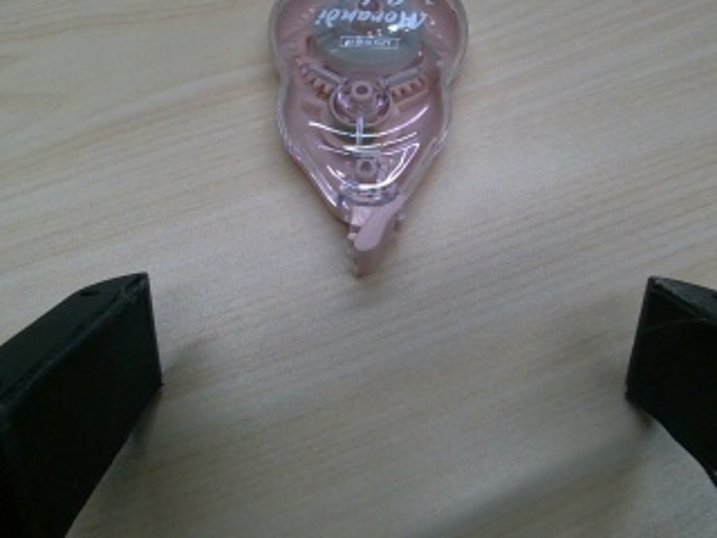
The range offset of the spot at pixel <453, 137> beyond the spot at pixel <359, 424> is 3.1 cm.
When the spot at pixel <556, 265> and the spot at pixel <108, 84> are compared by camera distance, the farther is the spot at pixel <108, 84>.
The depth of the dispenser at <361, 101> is 11.6 cm.
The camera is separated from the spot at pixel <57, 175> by 11.9 cm.
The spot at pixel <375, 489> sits 9.0 cm from the camera.
